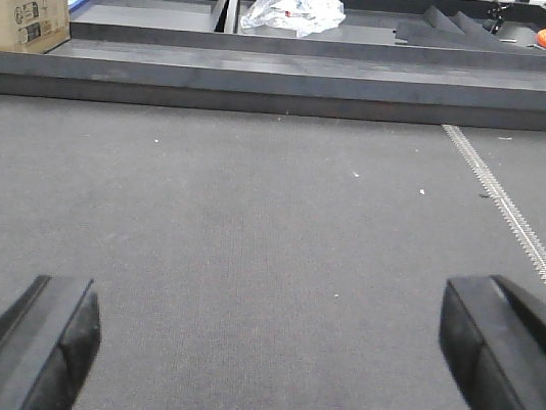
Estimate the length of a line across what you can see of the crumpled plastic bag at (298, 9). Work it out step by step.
Real size ≈ 30.8 cm
Endpoints: (253, 3), (345, 17)
Size in the image = √((345 - 253)² + (17 - 3)²) = 93 px
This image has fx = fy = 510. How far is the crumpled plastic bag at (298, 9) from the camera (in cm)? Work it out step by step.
Distance = focal length · real size / size in the image = 510 · 30.8 / 93 = 168.9 cm
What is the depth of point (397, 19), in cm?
185.9
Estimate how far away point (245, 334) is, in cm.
49.5
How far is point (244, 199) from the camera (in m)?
0.68
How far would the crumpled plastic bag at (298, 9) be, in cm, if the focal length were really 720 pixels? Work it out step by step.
Distance = focal length · real size / size in the image = 720 · 30.8 / 93 = 238.5 cm
